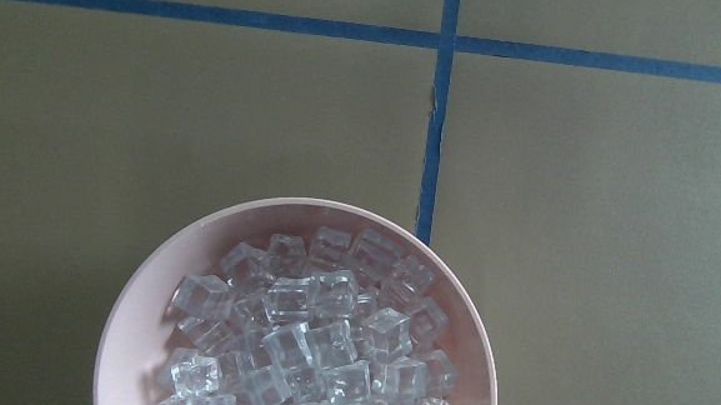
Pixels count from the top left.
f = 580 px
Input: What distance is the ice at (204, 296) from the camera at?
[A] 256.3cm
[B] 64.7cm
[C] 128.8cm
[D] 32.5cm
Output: D
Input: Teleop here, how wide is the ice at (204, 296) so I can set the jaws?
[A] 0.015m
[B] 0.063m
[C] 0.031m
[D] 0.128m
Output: C
